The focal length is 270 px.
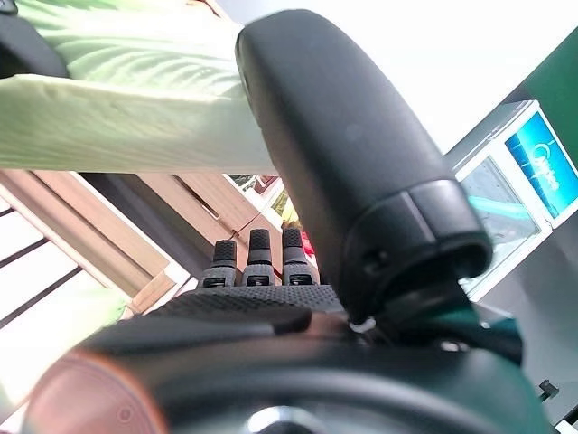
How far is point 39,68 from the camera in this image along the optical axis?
0.399 ft

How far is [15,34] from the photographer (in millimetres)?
116

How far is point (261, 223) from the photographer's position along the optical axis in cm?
43.0

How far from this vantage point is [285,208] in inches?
21.80

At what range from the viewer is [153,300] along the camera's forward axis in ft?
1.53

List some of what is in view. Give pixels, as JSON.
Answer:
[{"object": "cabbage", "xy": [118, 81]}]

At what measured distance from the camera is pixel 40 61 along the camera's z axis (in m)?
0.12
